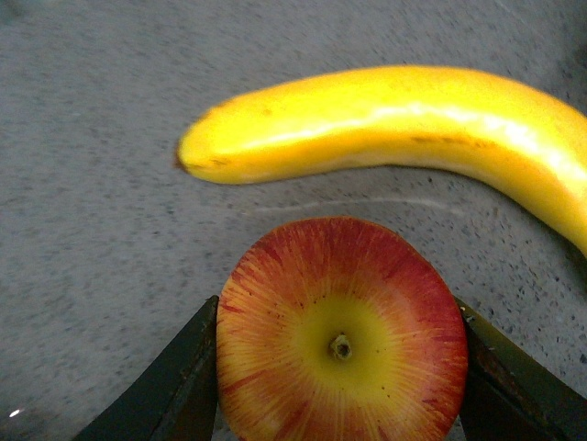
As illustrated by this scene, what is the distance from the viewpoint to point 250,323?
0.259ft

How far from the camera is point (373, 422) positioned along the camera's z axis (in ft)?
0.235

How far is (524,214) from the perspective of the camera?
15.9cm

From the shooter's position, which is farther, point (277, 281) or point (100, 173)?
point (100, 173)

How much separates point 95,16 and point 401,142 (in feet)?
0.711

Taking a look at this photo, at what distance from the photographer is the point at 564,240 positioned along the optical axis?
0.154m

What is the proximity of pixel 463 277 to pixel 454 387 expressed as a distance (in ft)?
0.284

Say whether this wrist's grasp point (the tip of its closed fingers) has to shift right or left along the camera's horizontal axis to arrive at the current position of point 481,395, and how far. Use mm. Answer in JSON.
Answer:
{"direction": "right", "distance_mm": 28}

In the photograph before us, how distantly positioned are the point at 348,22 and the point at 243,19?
0.063 m

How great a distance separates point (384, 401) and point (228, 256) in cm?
10.3

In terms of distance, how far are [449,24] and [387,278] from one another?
18.8 centimetres

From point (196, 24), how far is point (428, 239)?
0.609ft

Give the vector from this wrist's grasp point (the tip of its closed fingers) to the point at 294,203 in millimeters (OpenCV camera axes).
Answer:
(-8, -32, 69)

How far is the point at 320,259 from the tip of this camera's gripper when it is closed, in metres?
0.024

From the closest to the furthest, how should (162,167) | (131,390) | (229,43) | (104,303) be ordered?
(131,390)
(104,303)
(162,167)
(229,43)

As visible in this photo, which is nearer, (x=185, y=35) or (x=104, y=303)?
(x=104, y=303)

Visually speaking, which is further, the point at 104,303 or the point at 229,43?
the point at 229,43

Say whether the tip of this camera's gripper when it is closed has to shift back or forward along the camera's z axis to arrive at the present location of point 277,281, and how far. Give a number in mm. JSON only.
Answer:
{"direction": "back", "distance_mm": 20}

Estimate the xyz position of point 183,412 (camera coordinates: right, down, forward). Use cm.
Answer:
(-2.0, 3.4, 6.7)

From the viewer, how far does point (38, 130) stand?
0.200 metres

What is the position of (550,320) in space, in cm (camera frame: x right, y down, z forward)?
(10.1, 3.7, 14.3)

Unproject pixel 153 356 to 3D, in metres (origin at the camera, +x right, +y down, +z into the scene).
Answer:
(-0.057, 0.053, 0.149)

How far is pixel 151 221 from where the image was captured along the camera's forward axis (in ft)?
0.565

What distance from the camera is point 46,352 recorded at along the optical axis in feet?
0.499

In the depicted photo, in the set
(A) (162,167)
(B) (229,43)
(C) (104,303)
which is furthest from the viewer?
(B) (229,43)

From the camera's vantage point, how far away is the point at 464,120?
13.9 cm

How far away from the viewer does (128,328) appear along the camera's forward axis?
154mm
